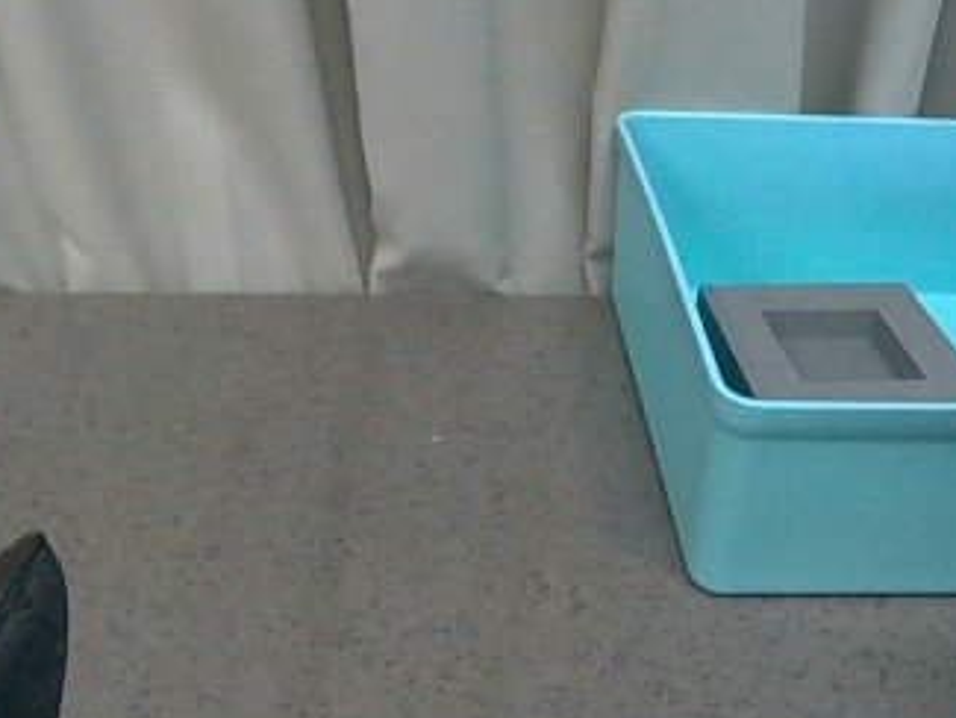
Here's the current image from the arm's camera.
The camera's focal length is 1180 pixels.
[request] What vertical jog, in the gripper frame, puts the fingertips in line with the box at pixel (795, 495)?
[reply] 7.5 inches down
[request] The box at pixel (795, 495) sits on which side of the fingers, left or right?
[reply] right
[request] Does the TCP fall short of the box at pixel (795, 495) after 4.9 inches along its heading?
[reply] yes
